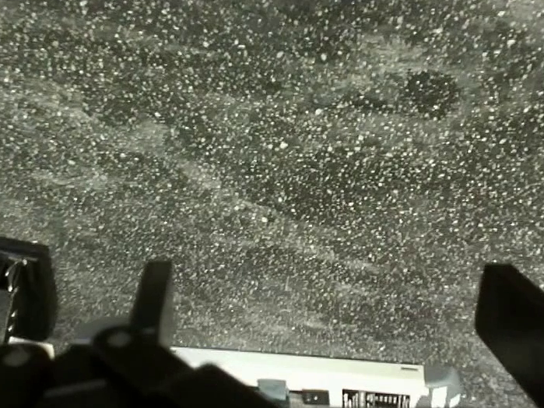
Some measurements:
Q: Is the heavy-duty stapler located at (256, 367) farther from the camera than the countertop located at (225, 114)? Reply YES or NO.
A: YES.
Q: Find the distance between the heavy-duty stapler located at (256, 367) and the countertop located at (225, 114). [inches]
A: 11.5in.
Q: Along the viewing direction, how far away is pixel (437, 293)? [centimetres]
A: 49.4cm.
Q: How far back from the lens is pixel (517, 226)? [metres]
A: 0.434m.
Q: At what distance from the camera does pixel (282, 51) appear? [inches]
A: 14.3in.
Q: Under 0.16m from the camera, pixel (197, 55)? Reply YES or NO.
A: NO.
